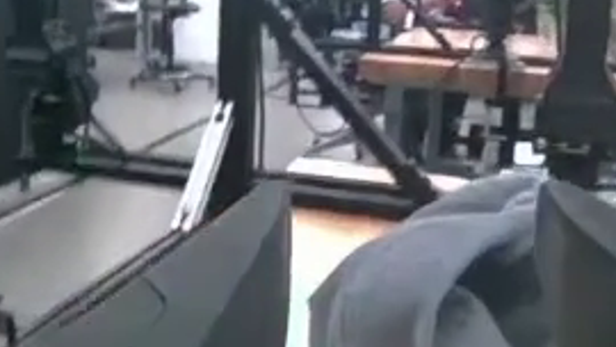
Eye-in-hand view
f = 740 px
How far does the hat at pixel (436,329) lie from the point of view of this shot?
I'd say 28.5 cm.
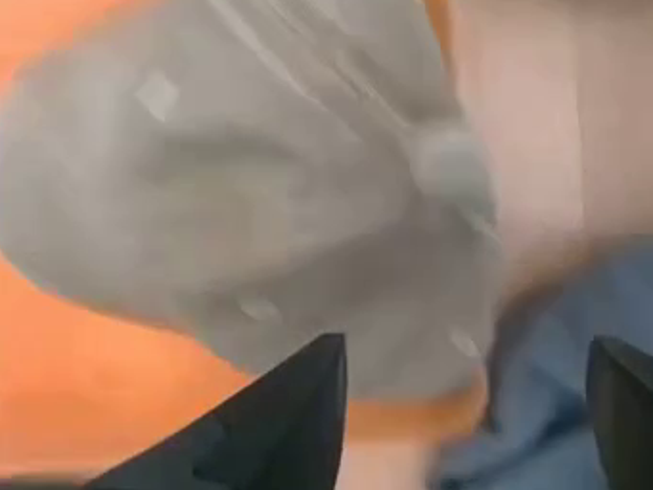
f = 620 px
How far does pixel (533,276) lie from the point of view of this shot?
I'd say 27.3 cm.
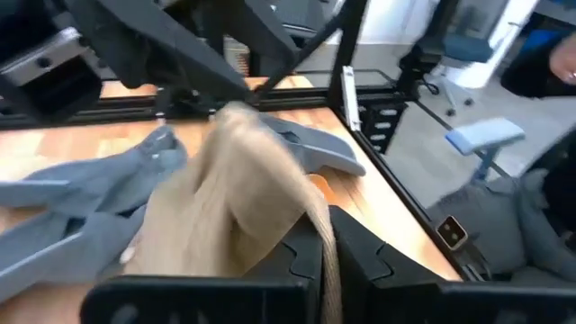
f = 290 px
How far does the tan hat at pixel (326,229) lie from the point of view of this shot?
I'd say 8.1 cm.
